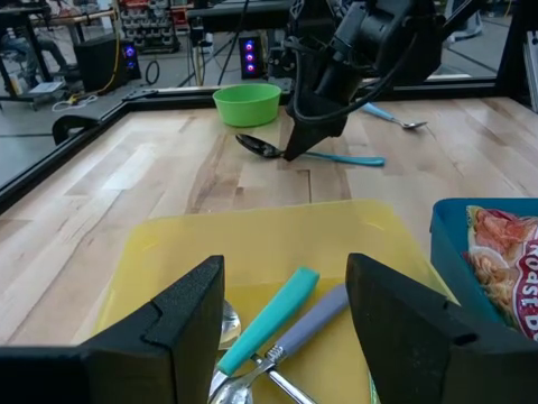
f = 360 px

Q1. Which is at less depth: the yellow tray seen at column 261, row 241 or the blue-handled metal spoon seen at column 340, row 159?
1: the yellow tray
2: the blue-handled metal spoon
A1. 1

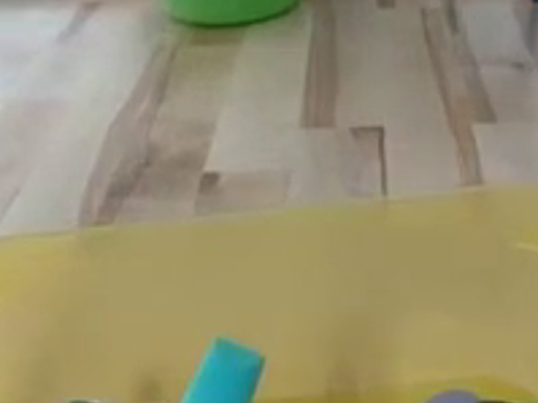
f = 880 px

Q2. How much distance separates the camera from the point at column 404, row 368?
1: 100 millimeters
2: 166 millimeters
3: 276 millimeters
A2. 3

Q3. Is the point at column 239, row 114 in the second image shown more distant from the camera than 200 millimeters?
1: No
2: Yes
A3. 2

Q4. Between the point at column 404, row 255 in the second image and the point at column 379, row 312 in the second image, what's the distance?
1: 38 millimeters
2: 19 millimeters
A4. 2

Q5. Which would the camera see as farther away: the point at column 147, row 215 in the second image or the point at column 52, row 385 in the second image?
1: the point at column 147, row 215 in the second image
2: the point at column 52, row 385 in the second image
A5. 1

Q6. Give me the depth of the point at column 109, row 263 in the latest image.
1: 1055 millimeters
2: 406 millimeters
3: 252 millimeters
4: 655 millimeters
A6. 3

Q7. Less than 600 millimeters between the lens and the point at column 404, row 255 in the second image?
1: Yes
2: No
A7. 1

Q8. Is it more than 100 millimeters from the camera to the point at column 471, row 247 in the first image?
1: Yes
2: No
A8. 1

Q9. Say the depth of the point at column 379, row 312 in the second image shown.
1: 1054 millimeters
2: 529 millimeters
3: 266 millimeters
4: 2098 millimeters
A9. 3

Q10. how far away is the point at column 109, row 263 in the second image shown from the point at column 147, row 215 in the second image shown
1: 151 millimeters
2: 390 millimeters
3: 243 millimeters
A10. 1

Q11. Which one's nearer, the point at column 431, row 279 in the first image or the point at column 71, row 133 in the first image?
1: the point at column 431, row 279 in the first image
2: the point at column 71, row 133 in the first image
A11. 1

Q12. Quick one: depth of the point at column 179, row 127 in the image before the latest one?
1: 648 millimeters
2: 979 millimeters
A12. 1

